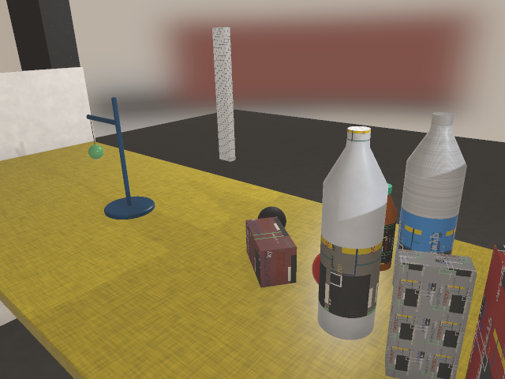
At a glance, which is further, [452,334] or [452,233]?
[452,233]

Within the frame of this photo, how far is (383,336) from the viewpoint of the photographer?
1.956ft

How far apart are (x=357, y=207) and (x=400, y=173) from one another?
10.374 ft

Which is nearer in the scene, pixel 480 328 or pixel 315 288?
pixel 480 328

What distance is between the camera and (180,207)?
3.546 ft

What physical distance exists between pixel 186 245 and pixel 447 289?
1.833 ft

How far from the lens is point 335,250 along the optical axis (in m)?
0.550

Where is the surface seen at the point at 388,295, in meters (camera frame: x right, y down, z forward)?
(0.238, 0.186, 0.690)

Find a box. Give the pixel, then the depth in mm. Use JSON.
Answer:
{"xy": [428, 314], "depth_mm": 478}

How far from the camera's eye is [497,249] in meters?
0.429

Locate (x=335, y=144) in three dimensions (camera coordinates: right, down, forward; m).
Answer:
(0.939, -0.512, 4.452)

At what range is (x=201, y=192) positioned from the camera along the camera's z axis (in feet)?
3.884

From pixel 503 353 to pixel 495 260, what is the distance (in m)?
0.100

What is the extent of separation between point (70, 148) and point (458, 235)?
2.168 m

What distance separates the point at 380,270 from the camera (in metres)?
0.762

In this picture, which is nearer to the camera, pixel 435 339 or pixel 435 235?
pixel 435 339

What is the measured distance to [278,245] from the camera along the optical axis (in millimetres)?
711

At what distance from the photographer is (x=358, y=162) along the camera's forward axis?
51.5 centimetres
